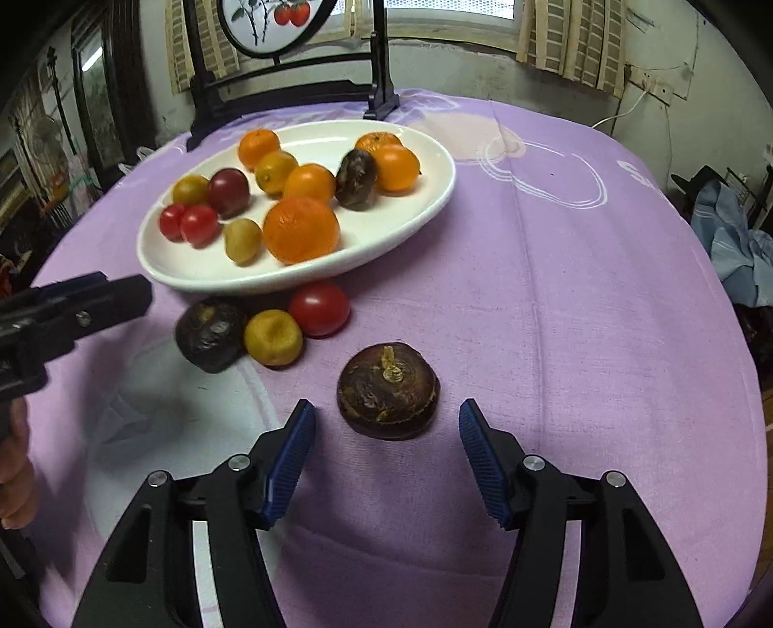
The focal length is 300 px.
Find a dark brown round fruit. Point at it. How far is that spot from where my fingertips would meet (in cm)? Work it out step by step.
Where the fingertips would meet: at (390, 411), depth ≈ 12.9 cm
Dark brown round fruit: at (387, 391), depth ≈ 11.2 cm
Ahead = object depth - fingertip depth = 11.2 - 12.9 = -1.7 cm
Right of the fingertips ≈ -0.1 cm
Down from the fingertips ≈ -1.3 cm
Total distance = √(ahead² + right² + down²) = √((-1.7)² + (-0.1)² + (-1.3)²) = 2.1 cm
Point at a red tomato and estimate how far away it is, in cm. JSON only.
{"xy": [199, 227], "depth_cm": 17.3}
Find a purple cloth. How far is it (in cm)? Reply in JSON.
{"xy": [559, 297], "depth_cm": 15.7}
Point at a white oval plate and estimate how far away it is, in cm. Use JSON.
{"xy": [210, 266], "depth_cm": 17.3}
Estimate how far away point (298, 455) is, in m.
0.095
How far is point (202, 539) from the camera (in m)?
0.090
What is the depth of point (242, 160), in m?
0.240
